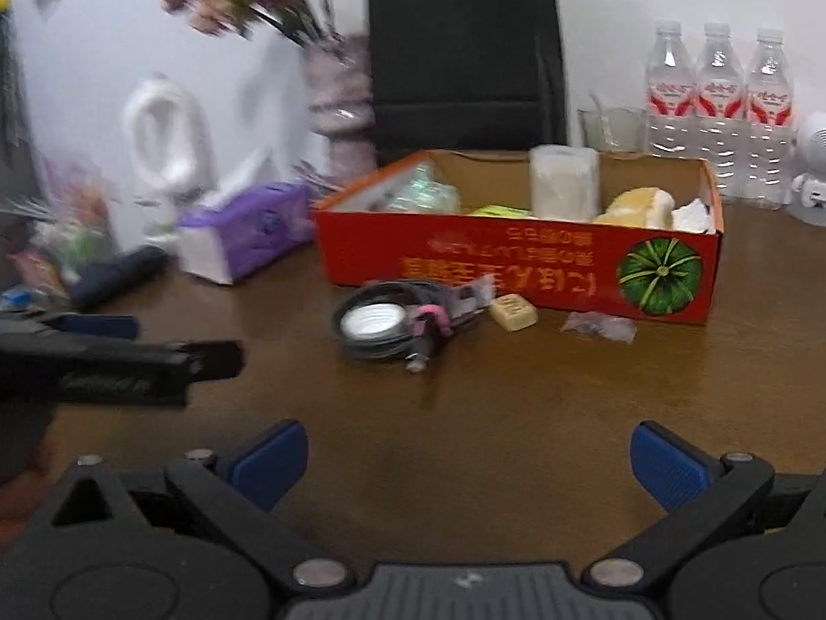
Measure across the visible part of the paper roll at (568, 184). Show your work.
Real size ≈ 6.9 cm
Edge pixels: (530, 184), (600, 184)
Size in the image = 600 - 530 = 70 px
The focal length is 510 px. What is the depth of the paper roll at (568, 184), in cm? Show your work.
Depth = focal length · real size / size in the image = 510 · 6.9 / 70 = 50.3 cm
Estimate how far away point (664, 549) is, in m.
0.061
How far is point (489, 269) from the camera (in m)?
0.371
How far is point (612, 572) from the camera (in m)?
0.057
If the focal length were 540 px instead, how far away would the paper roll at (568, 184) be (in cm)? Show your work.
Depth = focal length · real size / size in the image = 540 · 6.9 / 70 = 53.2 cm
